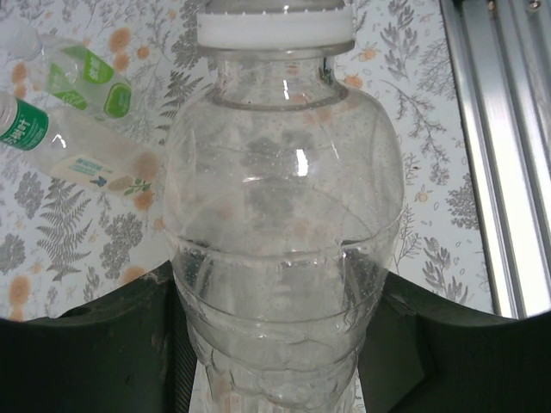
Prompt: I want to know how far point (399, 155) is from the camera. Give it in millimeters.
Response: Around 341mm.

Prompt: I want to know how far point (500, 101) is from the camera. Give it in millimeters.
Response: Around 322mm.

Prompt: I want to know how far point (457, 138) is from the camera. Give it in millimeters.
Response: Around 327mm.

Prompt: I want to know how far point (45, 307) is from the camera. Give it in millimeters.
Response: Around 446mm.

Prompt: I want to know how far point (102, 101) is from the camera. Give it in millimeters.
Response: Around 402mm.

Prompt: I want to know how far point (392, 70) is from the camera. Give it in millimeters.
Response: Around 361mm.

